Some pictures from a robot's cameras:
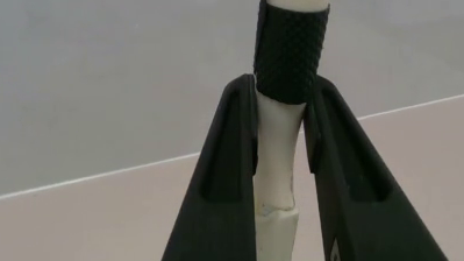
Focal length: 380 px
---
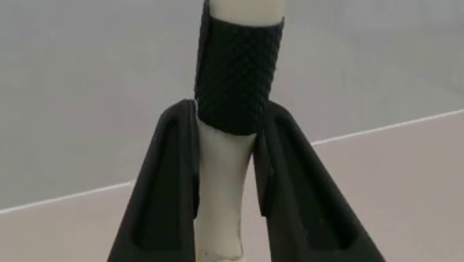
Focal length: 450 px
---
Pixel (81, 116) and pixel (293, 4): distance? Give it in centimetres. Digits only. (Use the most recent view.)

26.0

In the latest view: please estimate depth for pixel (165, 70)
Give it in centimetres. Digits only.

47.3

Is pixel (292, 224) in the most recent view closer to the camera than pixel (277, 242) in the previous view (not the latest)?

Yes

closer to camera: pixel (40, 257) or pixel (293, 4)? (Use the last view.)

pixel (40, 257)

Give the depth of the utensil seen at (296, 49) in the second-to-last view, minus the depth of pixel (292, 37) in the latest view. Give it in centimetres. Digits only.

-42.6

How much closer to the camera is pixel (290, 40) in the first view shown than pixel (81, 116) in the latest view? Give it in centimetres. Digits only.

35.9

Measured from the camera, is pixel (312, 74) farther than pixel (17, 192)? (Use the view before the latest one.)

No

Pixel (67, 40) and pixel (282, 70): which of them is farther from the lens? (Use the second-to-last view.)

pixel (67, 40)

